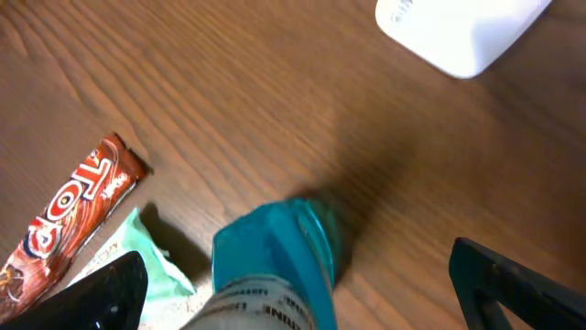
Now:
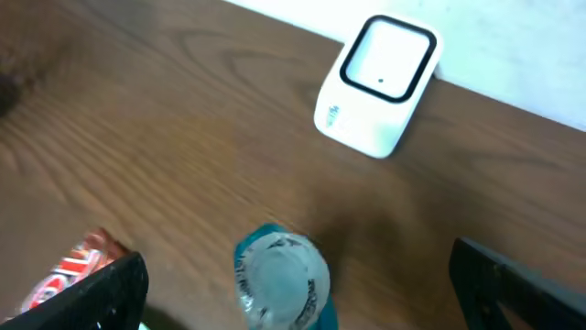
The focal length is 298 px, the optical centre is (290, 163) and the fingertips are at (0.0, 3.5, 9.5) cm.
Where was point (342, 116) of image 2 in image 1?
[418, 10]
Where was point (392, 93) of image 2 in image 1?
out of view
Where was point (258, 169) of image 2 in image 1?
[291, 77]
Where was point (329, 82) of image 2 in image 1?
out of view
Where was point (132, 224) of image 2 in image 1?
[146, 133]
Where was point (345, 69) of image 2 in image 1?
out of view
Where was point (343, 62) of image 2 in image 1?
out of view
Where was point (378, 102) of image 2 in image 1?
out of view
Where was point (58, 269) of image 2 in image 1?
[74, 174]
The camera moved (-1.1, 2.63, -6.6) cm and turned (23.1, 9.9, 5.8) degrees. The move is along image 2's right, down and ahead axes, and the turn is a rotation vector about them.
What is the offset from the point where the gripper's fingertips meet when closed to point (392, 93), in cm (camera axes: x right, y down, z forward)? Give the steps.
Match in image 1: out of view, so can't triangulate
Depth ~ 27.2 cm
Right of the camera = (x - centre x) * depth / focal length = (392 - 290) * 27.2 / 298 = 9.3 cm
Down from the camera = (y - centre y) * depth / focal length = (93 - 163) * 27.2 / 298 = -6.4 cm
Offset = (right, down, depth) - fingertips = (9.3, -6.4, 27.2) - (0.0, 3.5, 9.5) = (9.3, -9.9, 17.7) cm
Is that point where the fingertips would close? no
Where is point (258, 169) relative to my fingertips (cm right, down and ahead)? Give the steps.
Match in image 1: (291, 77)
Lens distortion: small
Corrected for the turn = (291, 77) rotated by (-23.1, -9.9, -5.8) degrees = (237, 202)
Shift in y = 202 - 169 = 33 px
Pixels from centre = 202 - 163 = 39 px
Depth = (focal length * move down - pixels from centre * move ahead) / shift = (298 * 2.63 - 39 * (-6.6)) / 33 = (783.74 - (-257.4)) / 33 = 1041.14 / 33 = 31.5 cm
Right of the camera = (x - centre x) * depth / focal length = (258 - 290) * 31.5 / 298 = -3.4 cm
Down from the camera = (y - centre y) * depth / focal length = (169 - 163) * 31.5 / 298 = 0.6 cm
Offset = (right, down, depth) - fingertips = (-3.4, 0.6, 31.5) - (0.0, 3.5, 9.5) = (-3.4, -2.9, 22.0) cm
Is that point where the fingertips would close? no
